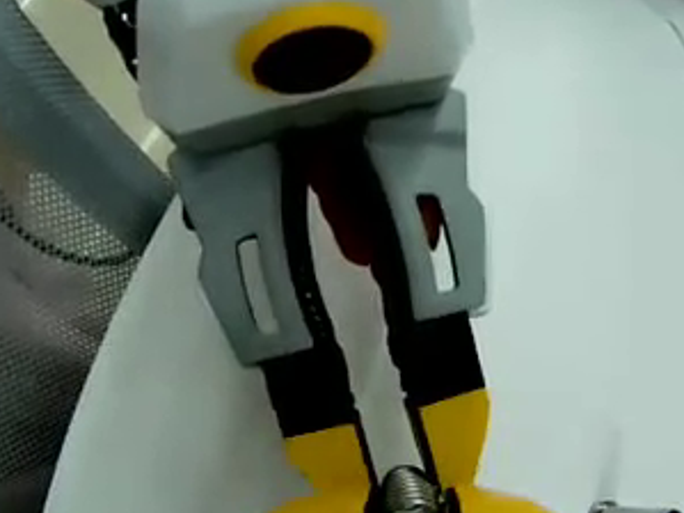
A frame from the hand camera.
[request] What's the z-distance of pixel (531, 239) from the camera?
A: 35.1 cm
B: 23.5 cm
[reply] B
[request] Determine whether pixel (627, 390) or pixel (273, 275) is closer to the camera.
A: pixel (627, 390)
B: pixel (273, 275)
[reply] B
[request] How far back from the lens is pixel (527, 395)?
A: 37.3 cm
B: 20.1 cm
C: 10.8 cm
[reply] B
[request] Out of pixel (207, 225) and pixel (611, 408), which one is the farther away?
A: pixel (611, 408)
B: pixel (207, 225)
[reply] A
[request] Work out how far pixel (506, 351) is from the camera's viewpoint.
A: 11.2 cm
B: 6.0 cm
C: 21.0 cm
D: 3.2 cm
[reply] C
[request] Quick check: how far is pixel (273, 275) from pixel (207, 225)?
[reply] 2.3 cm
